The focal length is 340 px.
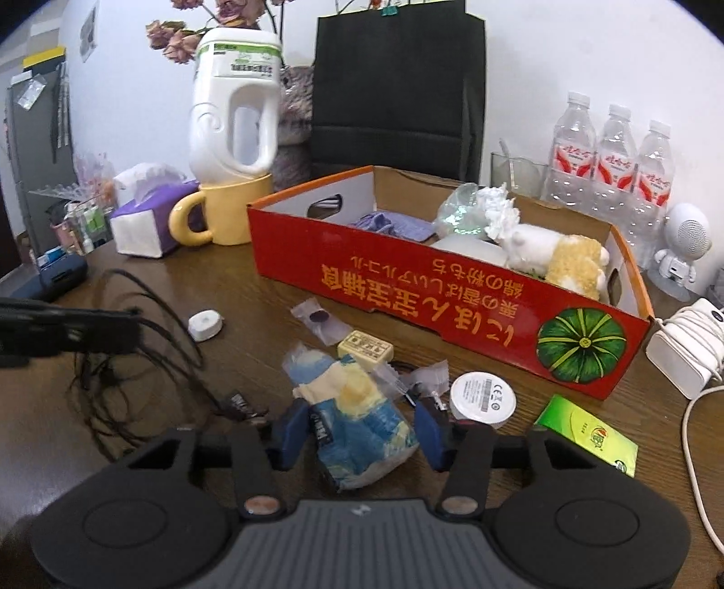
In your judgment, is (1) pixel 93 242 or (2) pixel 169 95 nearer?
(2) pixel 169 95

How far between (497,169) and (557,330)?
354 mm

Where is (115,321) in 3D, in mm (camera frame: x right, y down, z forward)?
(-124, -3, 136)

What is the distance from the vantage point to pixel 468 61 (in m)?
0.31

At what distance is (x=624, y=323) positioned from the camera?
0.503 ft

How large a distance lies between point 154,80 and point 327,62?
2.853 ft

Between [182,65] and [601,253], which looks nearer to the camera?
[601,253]

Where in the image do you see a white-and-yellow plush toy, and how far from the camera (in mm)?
(551, 253), 288 mm

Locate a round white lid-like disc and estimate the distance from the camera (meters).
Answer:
[483, 398], 0.185 meters

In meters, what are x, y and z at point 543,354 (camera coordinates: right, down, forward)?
(0.118, 0.018, 0.197)

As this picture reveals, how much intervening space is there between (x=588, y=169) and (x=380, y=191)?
29.6cm

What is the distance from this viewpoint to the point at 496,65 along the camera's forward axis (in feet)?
1.19

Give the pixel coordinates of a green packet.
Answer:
(589, 431)

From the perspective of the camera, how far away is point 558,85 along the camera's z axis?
330 mm

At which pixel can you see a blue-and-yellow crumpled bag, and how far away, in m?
[357,421], 0.134 m

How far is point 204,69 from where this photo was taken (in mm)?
275

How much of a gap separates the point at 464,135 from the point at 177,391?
41.8 centimetres

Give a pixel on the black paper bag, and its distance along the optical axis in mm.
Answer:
[397, 87], 370 mm

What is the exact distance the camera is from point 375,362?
0.672ft

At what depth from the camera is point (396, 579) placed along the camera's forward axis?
39 millimetres

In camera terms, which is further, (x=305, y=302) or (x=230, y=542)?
(x=305, y=302)

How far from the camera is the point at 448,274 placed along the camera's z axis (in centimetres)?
20.7

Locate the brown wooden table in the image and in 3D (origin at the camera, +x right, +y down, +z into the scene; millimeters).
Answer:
[235, 290], at (-119, -34, 298)
